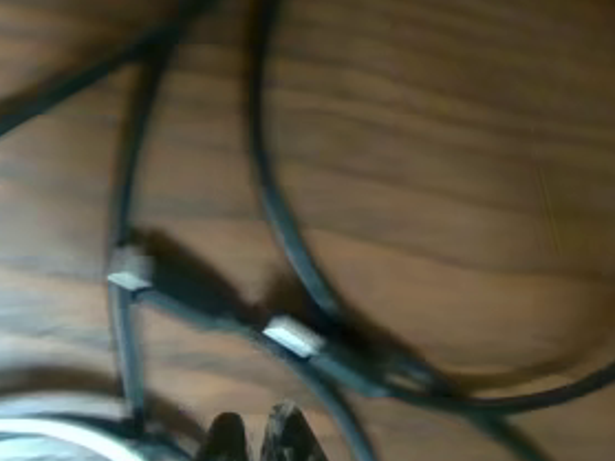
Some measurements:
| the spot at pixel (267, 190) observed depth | 7 inches |
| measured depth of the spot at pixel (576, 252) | 8 inches |
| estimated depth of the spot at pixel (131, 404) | 7 inches |
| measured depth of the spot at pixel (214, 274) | 7 inches |
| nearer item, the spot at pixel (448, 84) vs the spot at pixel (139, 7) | The spot at pixel (139, 7) |
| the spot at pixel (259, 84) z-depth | 7 inches |
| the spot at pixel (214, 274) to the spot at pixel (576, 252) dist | 4 inches |
